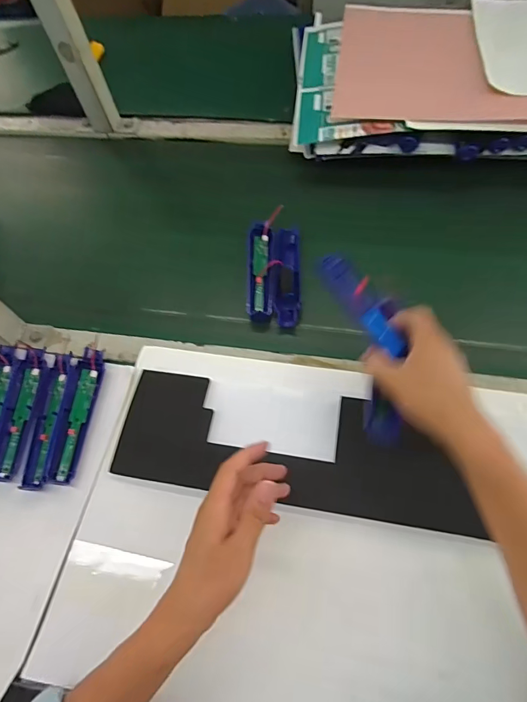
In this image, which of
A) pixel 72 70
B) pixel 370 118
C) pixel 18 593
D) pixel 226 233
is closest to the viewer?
pixel 18 593

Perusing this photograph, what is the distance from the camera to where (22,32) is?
3.391 ft

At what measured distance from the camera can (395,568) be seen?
0.397 meters

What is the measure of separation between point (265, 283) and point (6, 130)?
66.4cm

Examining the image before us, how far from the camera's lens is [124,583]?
1.465ft

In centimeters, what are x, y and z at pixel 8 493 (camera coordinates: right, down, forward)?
(-28.8, 16.1, 47.1)

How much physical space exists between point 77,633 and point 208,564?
0.694 feet

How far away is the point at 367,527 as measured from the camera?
41.0 centimetres

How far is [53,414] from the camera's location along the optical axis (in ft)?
1.665

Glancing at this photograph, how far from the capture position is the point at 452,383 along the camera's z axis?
356 millimetres

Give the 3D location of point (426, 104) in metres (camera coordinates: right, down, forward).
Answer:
(0.244, -0.369, 0.625)

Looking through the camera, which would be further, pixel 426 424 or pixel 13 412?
pixel 13 412

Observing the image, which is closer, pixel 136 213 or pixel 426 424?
pixel 426 424

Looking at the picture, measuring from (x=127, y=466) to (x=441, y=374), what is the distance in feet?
1.177

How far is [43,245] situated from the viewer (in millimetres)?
803

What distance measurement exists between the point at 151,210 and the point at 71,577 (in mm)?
756

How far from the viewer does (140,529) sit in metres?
0.472

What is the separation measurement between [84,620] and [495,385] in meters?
0.533

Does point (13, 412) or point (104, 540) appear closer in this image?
point (104, 540)

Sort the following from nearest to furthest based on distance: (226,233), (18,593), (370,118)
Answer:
(18,593)
(370,118)
(226,233)

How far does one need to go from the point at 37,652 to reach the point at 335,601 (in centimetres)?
29.3

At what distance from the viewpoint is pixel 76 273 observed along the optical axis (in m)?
0.877

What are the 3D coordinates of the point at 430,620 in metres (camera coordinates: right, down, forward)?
(0.151, 0.243, 0.377)
